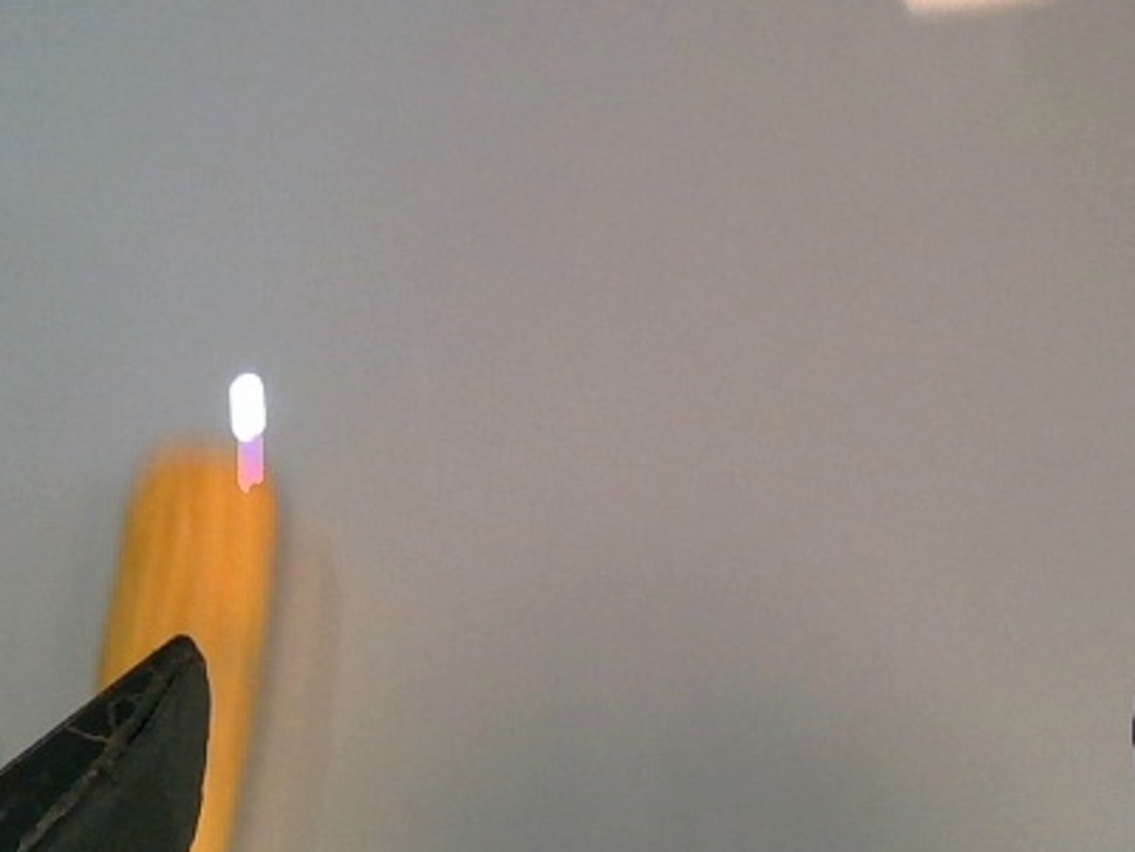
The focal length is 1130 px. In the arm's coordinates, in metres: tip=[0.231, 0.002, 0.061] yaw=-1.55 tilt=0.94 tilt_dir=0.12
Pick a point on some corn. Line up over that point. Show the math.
Corn: at (191, 590)
Spot straight below the gripper: (709, 843)
Gap right in the picture ≈ -0.142 m
Gap up in the picture ≈ 0.064 m
Picture right, in the arm's axes = (cos(yaw), sin(yaw)) = (cos(-1.55), sin(-1.55)) = (0.021, -1.000)
Picture up, in the arm's axes = (-sin(yaw), cos(yaw)) = (1.000, 0.021)
Move = gap right × picture right + gap up × picture up = -0.142 × (0.021, -1.000) + 0.064 × (1.000, 0.021) = (0.061, 0.143) m
Target = tip + move = (0.231, 0.002) + (0.061, 0.143) = (0.292, 0.145) m
Length of the move = √(0.061² + 0.143²) = 0.155 m
Lined up before the move (within 0.02 m)? 0.155 ≥ 0.02, so no
